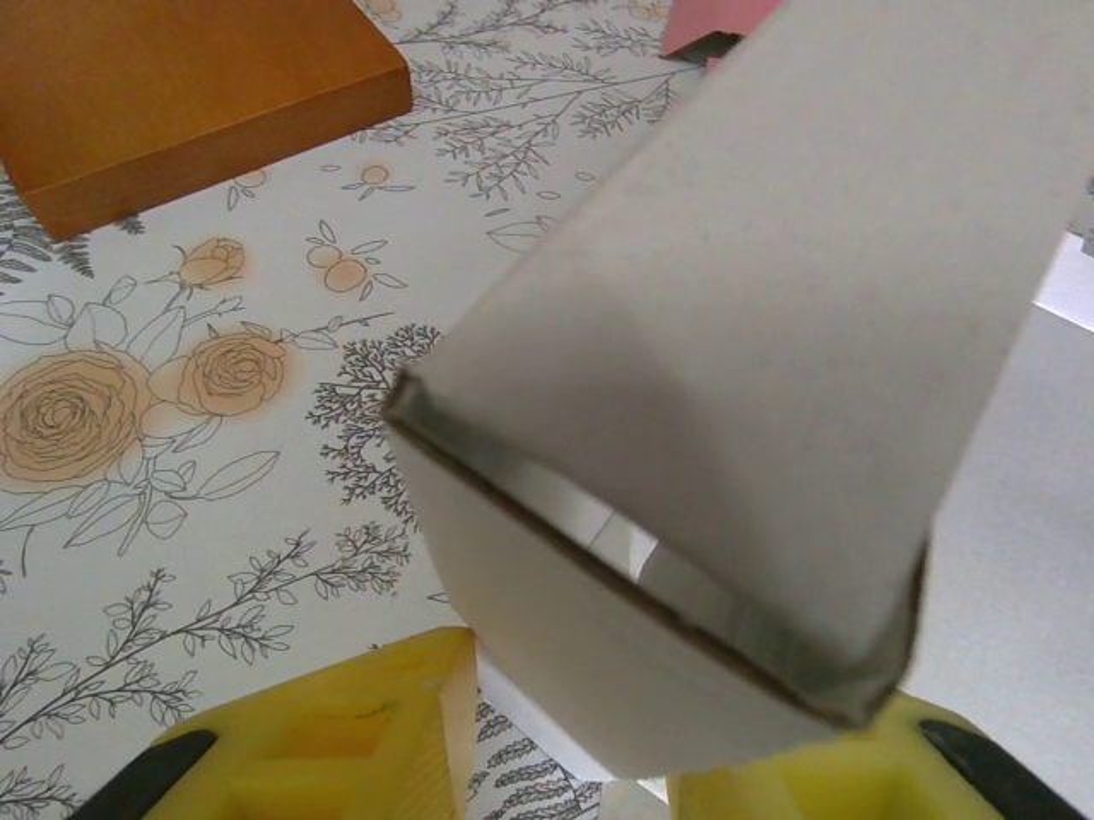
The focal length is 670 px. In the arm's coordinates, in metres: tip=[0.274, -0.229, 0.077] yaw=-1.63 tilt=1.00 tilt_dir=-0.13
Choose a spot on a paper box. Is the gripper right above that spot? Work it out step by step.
Paper box: pixel (746, 354)
Where the gripper would land: (565, 654)
Error right in the picture ~ 0.007 m
Error up in the picture ~ 0.010 m
Picture right, in the arm's axes = (cos(yaw), sin(yaw)) = (cos(-1.63), sin(-1.63)) = (-0.059, -0.998)
Picture up, in the arm's axes = (-sin(yaw), cos(yaw)) = (0.998, -0.059)
Move = error right * picture right + error up * picture up = 0.007 * (-0.059, -0.998) + 0.010 * (0.998, -0.059) = (0.010, -0.008) m
Goal = tip + move = (0.274, -0.229) + (0.010, -0.008) = (0.284, -0.237) m
Length of the move = sqrt(0.010**2 + (-0.008)**2) = 0.013 m
Lined up (within 0.02 m)? 0.013 < 0.02, so yes
